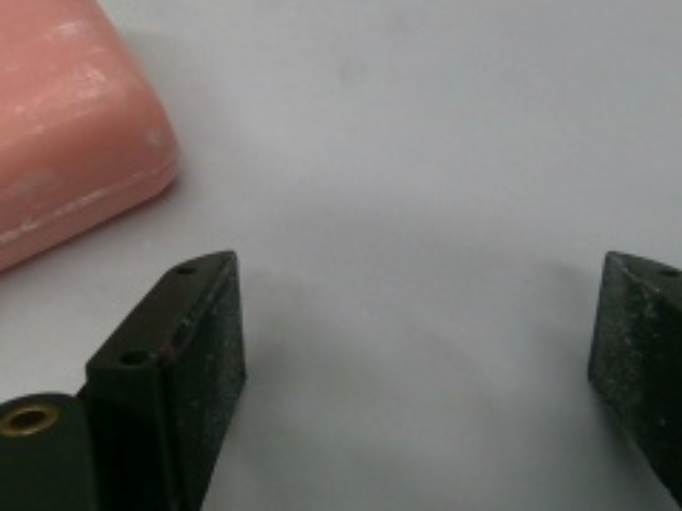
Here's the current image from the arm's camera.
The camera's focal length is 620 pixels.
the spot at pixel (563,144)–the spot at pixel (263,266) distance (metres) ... 0.070
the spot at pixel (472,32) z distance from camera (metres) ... 0.150
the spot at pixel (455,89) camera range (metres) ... 0.141
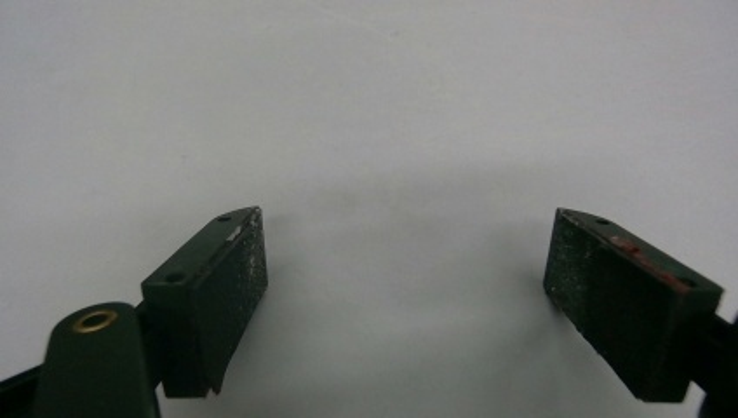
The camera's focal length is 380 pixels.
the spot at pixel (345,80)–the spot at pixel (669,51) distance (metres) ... 0.130
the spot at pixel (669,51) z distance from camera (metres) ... 0.150
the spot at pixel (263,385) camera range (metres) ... 0.097
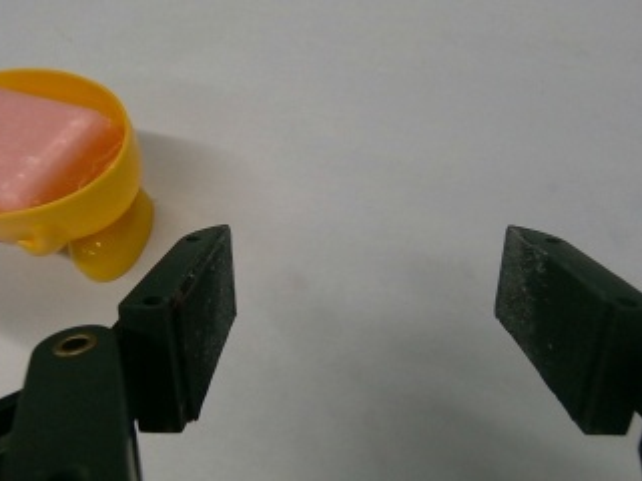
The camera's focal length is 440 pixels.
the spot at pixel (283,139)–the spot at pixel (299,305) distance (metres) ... 0.093
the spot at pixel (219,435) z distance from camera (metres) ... 0.147
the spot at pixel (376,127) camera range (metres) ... 0.213
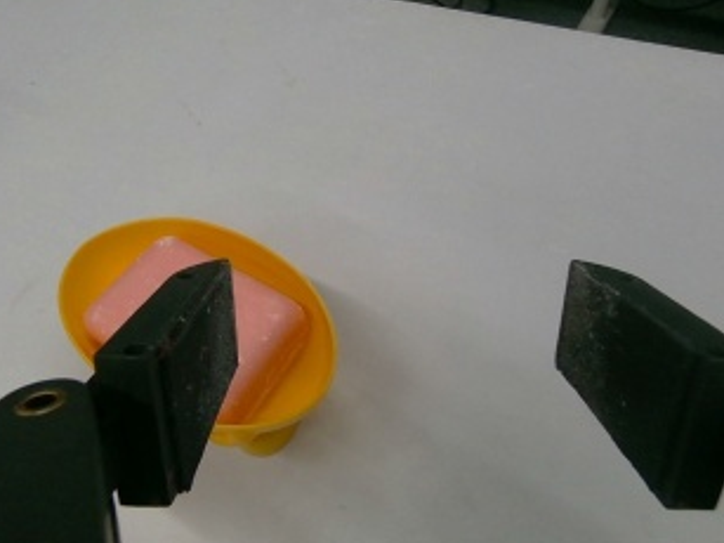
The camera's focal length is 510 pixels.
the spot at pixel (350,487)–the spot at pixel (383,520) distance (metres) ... 0.018
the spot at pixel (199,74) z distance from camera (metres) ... 0.377
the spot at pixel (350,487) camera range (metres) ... 0.206
